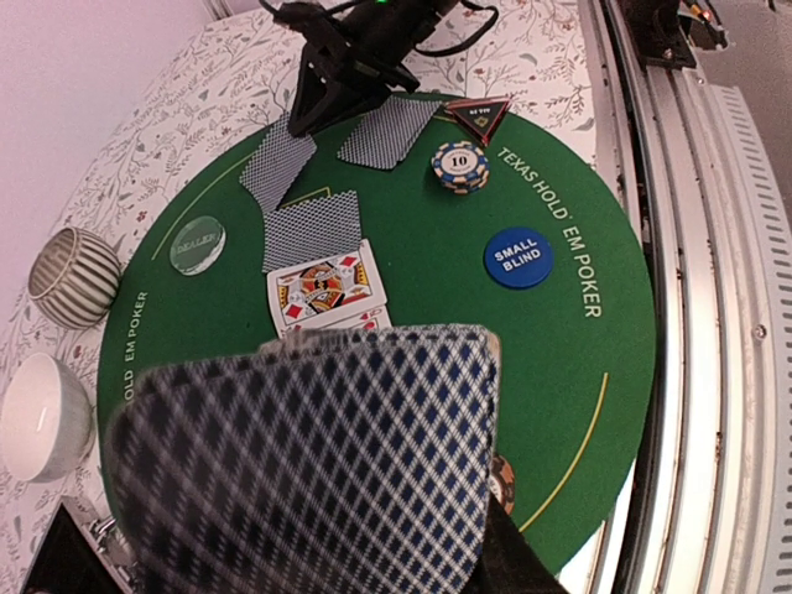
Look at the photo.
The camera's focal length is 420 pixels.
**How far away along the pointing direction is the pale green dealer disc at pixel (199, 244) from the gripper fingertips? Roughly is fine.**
28 centimetres

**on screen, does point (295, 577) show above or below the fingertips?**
below

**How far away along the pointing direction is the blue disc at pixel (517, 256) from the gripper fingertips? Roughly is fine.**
20 centimetres

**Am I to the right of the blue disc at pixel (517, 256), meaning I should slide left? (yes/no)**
no

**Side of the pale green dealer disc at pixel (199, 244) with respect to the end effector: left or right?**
left

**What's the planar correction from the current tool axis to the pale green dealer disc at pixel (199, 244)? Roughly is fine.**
left 18 centimetres / down 3 centimetres

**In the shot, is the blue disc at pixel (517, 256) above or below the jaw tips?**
above

